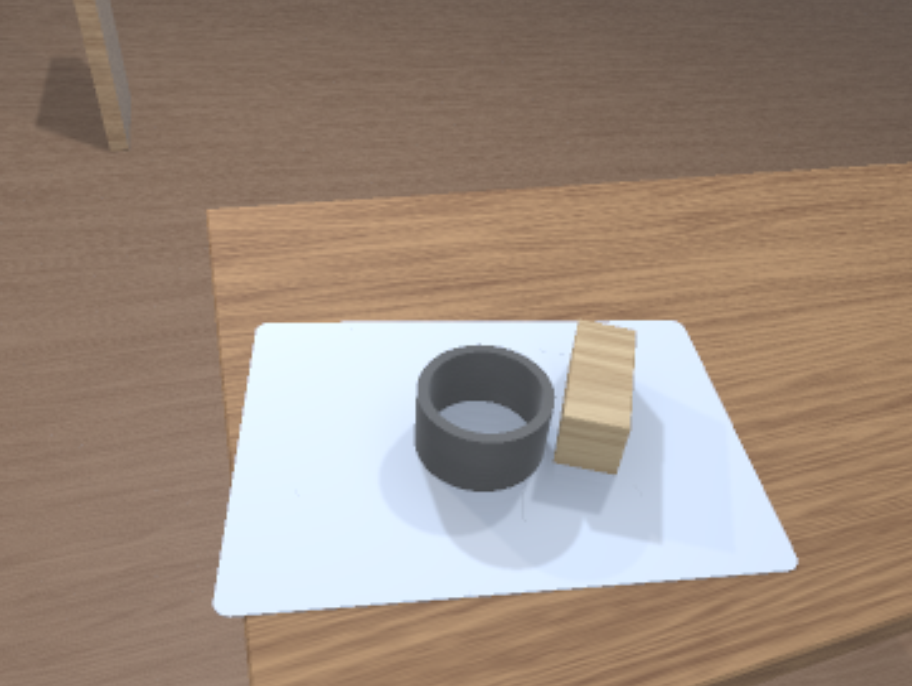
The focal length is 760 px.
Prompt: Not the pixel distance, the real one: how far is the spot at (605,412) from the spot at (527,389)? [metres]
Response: 0.062 m

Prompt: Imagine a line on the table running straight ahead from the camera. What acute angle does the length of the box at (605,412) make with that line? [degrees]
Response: 9°

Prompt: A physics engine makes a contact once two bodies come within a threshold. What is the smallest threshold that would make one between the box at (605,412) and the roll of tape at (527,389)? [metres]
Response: 0.007 m

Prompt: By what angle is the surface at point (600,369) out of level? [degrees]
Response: 0°

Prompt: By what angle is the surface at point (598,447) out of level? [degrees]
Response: 90°

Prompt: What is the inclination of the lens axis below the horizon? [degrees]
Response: 41°

